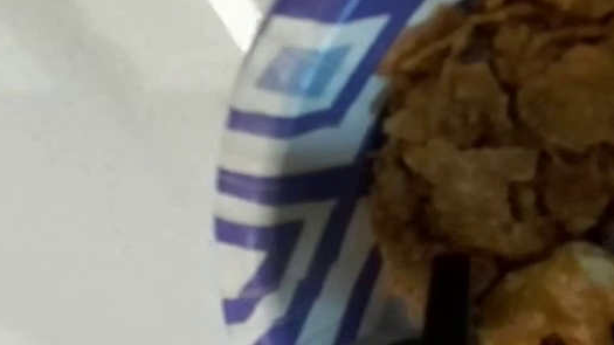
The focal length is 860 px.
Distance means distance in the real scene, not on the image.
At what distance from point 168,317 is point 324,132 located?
60 mm

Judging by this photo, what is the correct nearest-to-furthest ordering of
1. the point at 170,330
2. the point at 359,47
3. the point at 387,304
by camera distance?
the point at 359,47, the point at 387,304, the point at 170,330

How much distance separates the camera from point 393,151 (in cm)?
15.4

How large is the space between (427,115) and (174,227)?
0.193ft

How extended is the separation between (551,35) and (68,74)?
0.305 feet

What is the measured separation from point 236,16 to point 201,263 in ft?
0.162

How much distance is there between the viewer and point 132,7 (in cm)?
17.2

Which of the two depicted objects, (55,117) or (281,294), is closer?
(281,294)

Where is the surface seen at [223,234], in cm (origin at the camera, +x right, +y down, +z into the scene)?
(-1.3, 1.1, 14.9)

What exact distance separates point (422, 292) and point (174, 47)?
0.066 m

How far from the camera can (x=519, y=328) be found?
14.6cm

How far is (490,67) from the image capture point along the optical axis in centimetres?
14.6

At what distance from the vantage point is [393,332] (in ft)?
0.526

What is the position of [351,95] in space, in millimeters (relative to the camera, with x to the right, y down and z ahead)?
(8, -13, 146)

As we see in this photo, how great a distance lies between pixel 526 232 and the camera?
15.0 centimetres

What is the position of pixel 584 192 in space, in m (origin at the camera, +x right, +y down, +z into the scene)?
(0.049, 0.003, 0.146)

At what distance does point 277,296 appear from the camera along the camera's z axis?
14.7cm

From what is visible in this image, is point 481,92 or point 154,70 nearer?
point 481,92

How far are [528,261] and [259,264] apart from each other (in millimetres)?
47

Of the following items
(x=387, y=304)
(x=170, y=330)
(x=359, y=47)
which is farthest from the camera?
(x=170, y=330)

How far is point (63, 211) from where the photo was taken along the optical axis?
0.604ft

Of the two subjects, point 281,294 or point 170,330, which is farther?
point 170,330

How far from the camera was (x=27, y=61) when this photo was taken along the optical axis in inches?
7.08
